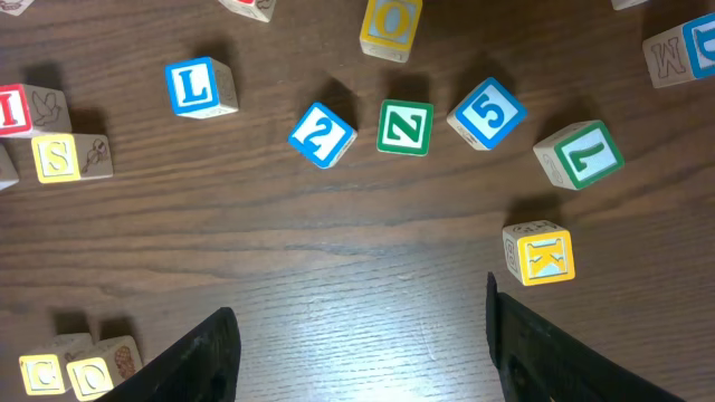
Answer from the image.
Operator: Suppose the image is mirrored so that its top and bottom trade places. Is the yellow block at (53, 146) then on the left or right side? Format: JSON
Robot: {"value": "left"}
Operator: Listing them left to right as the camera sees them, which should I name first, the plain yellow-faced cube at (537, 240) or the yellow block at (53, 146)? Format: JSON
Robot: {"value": "the yellow block"}
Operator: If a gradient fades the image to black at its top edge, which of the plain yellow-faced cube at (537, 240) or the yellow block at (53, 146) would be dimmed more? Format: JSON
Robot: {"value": "the yellow block"}
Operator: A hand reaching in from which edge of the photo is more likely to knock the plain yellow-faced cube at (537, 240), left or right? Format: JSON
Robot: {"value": "right"}
